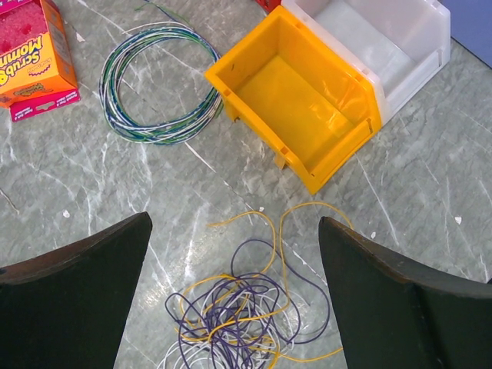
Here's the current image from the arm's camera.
When the yellow bin at 296,100 and the orange Scrub Mommy box at 38,65 are compared, the object farther from the robot's fingertips is the orange Scrub Mommy box.
Horizontal move in the image needed to bring the translucent white bin at 384,46 to the yellow bin at 296,100: left.
